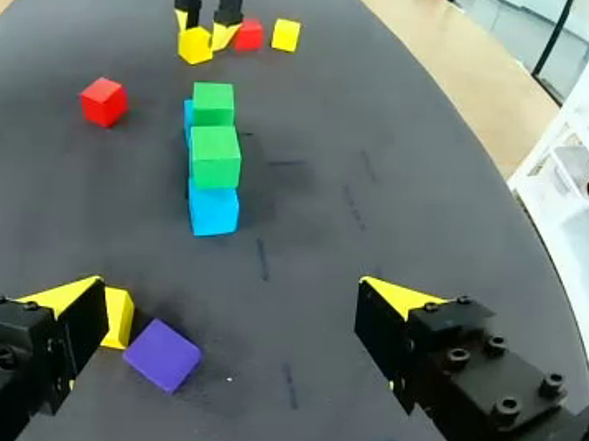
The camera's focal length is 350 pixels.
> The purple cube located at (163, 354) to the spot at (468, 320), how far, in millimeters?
Somewhere around 145 millimeters.
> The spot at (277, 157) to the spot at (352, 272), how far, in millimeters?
Somewhere around 118 millimeters.
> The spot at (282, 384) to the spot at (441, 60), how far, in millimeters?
Somewhere around 2625 millimeters.
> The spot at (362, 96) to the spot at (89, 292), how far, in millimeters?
Somewhere around 362 millimeters.
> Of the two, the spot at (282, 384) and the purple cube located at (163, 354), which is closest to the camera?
I'd say the purple cube located at (163, 354).
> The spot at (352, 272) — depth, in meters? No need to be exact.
About 0.25 meters from the camera.
